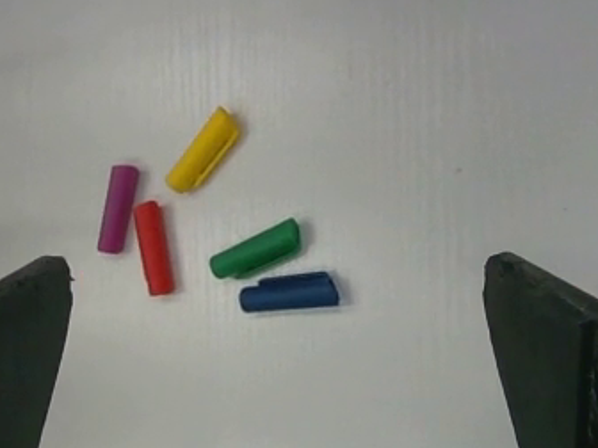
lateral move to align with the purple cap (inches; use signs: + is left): 3
